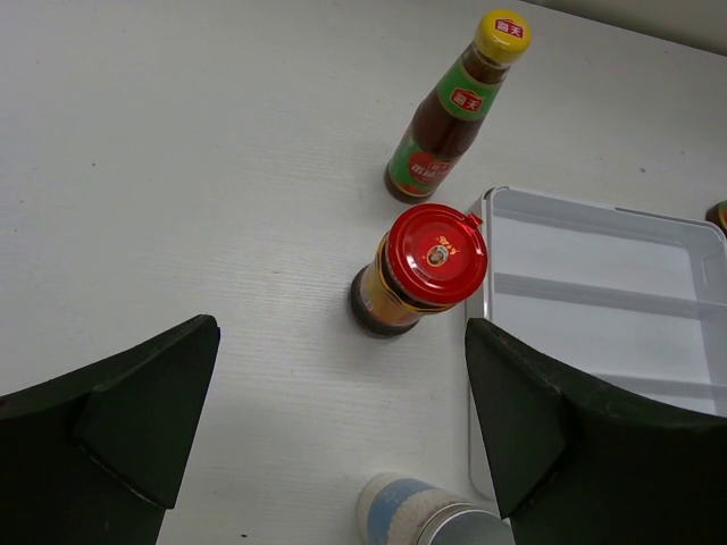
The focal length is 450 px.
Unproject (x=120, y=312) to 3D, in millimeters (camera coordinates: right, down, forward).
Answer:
(-186, 29, 353)

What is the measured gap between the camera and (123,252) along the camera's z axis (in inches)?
14.44

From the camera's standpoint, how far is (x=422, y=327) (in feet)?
1.316

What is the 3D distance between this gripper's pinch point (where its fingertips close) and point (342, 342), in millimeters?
236

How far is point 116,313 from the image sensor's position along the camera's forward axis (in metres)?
0.352

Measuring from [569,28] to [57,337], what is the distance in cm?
65.7

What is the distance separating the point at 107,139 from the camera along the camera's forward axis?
0.393m

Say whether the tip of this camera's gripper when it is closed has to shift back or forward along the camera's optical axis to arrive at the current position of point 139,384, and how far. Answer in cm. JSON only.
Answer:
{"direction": "back", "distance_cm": 4.9}

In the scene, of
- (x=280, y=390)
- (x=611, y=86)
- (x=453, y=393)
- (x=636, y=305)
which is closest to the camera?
(x=280, y=390)

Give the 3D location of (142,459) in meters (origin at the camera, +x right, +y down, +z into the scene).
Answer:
(-0.049, 0.042, 0.102)

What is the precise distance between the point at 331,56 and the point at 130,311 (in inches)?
12.81

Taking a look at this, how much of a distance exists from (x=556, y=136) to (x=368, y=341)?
32.6cm

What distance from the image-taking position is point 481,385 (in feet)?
0.424

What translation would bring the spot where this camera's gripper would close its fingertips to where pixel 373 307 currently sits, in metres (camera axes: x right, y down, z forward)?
(0.019, 0.006, 0.187)

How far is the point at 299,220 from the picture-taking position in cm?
40.7

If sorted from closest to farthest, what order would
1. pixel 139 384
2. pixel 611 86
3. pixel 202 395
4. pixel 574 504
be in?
pixel 574 504 < pixel 139 384 < pixel 202 395 < pixel 611 86

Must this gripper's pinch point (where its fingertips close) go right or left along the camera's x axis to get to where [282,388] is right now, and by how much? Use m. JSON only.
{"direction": "left", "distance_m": 0.053}

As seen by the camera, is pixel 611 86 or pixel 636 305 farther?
pixel 611 86

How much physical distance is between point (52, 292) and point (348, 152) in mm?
283

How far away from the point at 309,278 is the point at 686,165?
0.483 m

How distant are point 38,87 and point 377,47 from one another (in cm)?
33.3

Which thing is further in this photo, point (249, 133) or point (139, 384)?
point (249, 133)

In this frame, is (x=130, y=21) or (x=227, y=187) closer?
(x=227, y=187)

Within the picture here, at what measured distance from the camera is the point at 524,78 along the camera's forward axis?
0.519 meters

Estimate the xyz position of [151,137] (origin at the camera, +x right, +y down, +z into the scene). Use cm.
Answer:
(-18.5, -12.6, 40.2)

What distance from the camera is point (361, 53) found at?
1.575ft

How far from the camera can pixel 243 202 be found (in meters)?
0.402
